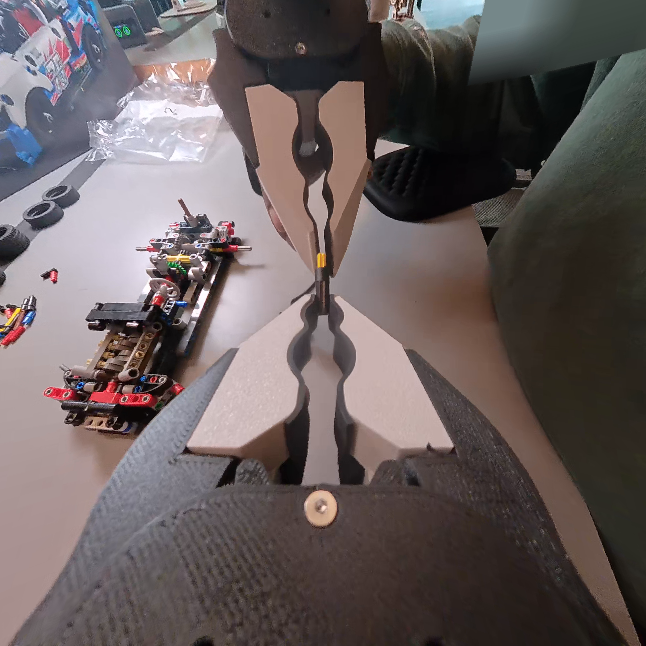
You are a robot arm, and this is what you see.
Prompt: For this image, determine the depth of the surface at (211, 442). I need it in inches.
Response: 2.6 in.

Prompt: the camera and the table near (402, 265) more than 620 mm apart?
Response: No.

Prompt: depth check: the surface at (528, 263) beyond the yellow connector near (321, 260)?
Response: Yes.

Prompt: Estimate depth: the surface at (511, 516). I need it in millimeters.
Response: 53 mm.

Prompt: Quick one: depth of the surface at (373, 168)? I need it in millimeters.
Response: 347 mm.

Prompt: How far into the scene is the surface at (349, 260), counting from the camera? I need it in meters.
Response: 0.288 m.

